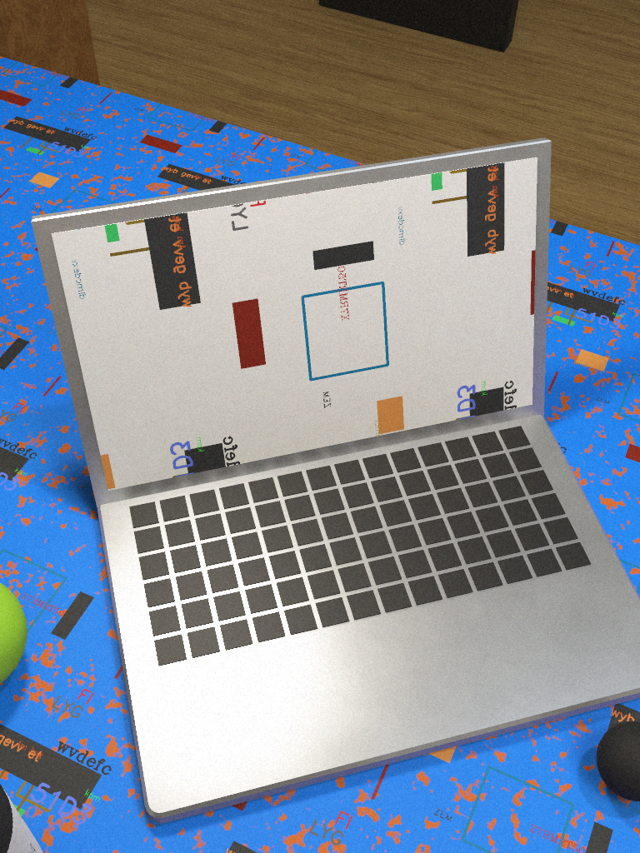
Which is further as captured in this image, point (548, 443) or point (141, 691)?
point (548, 443)

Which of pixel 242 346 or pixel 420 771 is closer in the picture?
pixel 420 771

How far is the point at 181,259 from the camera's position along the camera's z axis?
576 mm

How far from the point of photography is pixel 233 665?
570 mm

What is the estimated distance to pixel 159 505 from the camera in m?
0.64

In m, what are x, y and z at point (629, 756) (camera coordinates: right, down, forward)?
(0.156, 0.167, 0.514)

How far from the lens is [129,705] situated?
21.86 inches

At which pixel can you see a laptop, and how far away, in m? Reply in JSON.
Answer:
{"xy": [333, 471], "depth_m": 0.656}

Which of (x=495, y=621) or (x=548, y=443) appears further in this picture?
(x=548, y=443)

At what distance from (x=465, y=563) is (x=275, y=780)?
0.17 m

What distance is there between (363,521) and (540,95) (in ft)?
5.58

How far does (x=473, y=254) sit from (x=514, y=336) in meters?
0.07

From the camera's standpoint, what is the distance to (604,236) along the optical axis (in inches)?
32.51

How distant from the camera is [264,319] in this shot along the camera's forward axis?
606mm

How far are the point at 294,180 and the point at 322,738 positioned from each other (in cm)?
30.7

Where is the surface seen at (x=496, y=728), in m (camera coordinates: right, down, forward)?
(0.095, 0.163, 0.550)

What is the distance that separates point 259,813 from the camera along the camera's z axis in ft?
1.74

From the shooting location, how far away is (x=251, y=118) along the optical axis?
6.663 ft
